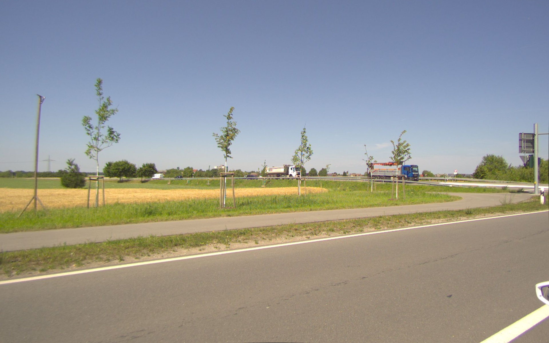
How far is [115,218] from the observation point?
9.97 metres

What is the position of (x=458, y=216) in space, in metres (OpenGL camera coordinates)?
(6.48, -1.46, -10.03)

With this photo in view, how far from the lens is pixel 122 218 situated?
32.9 feet

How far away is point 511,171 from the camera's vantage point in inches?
2386

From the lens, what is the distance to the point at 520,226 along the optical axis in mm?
8159

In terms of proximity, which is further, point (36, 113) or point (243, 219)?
point (36, 113)

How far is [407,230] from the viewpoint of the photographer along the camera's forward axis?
7.32 metres

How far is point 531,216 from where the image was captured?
10.0 metres

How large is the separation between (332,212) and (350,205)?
355cm

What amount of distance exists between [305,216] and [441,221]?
4457 mm

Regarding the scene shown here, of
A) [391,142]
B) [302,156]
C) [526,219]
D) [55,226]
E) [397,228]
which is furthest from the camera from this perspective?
[302,156]

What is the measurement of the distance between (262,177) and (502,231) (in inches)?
2523

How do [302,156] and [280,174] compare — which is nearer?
[302,156]

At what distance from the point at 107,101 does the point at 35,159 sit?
493cm

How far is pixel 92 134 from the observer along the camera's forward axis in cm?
1517

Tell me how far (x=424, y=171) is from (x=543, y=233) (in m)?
54.6

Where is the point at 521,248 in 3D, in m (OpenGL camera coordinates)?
(4.98, -1.46, -5.73)

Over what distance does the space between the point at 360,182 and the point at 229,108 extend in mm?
38171

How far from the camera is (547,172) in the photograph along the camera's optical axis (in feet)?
202

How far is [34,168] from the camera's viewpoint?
10.7m

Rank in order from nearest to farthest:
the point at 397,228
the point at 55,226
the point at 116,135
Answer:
1. the point at 397,228
2. the point at 55,226
3. the point at 116,135

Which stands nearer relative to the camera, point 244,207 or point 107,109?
point 244,207

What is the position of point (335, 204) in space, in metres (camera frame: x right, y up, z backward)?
(3.11, -1.60, -14.93)
